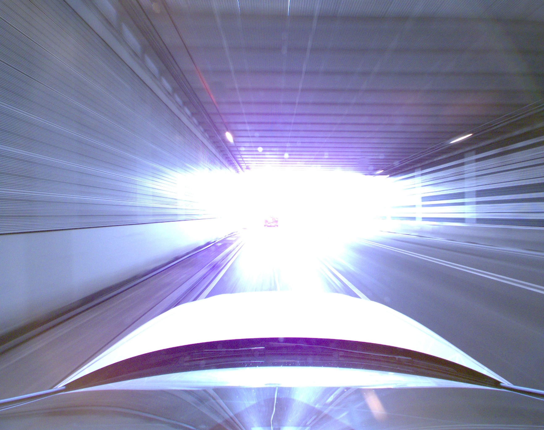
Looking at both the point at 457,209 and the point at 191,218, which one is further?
the point at 457,209

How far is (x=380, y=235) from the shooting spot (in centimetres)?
1400

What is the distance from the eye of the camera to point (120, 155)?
14.0 feet

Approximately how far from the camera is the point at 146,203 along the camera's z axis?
5.11m

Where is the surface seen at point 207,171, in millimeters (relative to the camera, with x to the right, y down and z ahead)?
(-3378, -2086, 10109)

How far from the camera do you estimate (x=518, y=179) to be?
30.7ft

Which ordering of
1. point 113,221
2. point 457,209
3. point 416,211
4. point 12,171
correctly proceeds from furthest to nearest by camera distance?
1. point 416,211
2. point 457,209
3. point 113,221
4. point 12,171

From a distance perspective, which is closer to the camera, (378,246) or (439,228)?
(378,246)

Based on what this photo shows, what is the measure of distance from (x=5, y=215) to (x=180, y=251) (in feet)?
15.2

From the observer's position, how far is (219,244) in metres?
10.0

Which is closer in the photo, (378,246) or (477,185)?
(378,246)

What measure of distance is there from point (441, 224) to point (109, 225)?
15.3m

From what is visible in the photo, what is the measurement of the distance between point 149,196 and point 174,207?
129 centimetres

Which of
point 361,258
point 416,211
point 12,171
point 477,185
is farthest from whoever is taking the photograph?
point 416,211

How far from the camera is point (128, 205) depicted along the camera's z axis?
447cm

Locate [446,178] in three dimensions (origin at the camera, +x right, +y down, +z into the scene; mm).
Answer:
(10996, -2240, 13103)

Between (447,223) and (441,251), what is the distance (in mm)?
6954

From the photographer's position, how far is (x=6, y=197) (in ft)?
7.96

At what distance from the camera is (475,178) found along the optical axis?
11.3 m

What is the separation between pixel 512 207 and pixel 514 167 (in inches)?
71.5

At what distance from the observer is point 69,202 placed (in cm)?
320

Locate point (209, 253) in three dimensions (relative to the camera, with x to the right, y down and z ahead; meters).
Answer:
(-2.59, 1.53, 7.92)

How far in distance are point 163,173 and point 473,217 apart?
50.6ft
